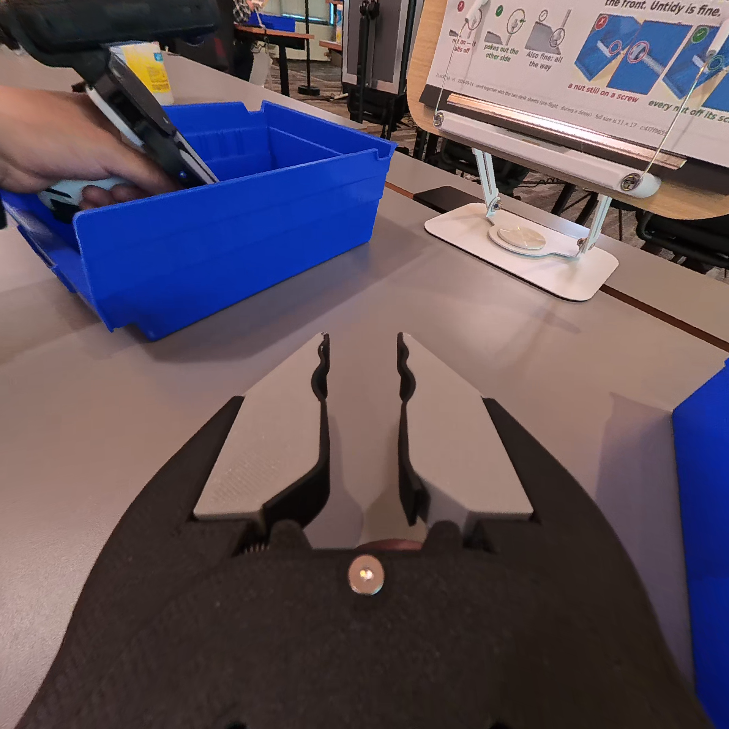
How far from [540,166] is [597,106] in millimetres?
50

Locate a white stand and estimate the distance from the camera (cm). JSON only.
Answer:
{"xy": [524, 252], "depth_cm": 38.4}

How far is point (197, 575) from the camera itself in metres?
0.053

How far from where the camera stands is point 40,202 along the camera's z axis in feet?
0.841

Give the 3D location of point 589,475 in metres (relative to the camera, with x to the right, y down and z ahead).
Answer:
(0.145, 0.072, 0.198)

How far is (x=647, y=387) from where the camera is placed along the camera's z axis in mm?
257

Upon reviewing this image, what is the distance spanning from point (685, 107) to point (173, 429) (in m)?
0.403

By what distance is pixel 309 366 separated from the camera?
108mm

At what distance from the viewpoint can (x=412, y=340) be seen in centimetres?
12.5

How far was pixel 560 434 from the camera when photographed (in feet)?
0.713

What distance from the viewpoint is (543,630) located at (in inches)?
1.72

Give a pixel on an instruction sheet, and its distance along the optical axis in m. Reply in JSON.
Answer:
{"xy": [584, 51], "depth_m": 0.237}

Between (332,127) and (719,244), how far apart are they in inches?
71.66

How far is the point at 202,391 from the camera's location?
212 millimetres

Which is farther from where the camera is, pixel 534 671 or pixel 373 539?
pixel 373 539

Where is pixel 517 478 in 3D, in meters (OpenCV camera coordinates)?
(0.035, 0.026, 0.070)

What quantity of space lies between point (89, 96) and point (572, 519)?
360mm

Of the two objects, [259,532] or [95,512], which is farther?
[95,512]

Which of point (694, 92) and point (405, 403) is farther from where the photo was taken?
point (694, 92)

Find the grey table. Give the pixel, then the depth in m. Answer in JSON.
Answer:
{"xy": [453, 323], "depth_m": 0.289}
